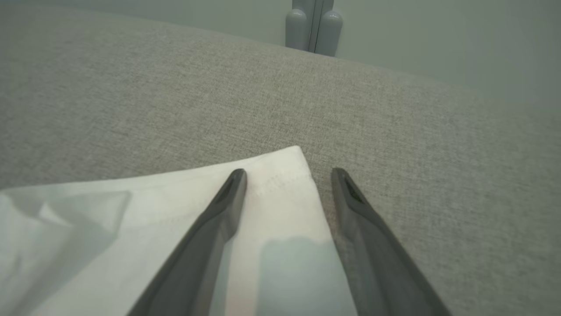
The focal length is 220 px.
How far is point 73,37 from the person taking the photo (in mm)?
143

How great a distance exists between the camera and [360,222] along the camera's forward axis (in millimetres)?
74

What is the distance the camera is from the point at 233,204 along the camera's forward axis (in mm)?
82

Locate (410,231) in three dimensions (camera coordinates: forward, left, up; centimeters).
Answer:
(9.1, -5.5, -3.2)

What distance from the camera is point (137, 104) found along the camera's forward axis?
11.4cm

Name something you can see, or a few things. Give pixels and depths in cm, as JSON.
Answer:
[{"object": "white sleeve", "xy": [272, 193], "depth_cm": 9.7}]

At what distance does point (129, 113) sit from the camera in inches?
4.36

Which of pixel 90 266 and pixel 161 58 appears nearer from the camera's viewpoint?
pixel 90 266

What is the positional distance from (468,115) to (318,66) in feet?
0.316

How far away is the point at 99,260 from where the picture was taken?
0.080 meters

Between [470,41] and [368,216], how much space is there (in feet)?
1.383

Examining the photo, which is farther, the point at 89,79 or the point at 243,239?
the point at 89,79

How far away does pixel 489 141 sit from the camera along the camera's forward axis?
11.9 cm

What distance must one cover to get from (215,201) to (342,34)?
0.421m

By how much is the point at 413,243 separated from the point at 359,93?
0.283 ft

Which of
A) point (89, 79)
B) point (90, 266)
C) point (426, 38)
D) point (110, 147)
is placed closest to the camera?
point (90, 266)

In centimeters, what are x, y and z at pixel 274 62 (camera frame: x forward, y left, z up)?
(14.1, 0.4, 6.1)

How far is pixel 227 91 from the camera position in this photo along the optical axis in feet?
0.404
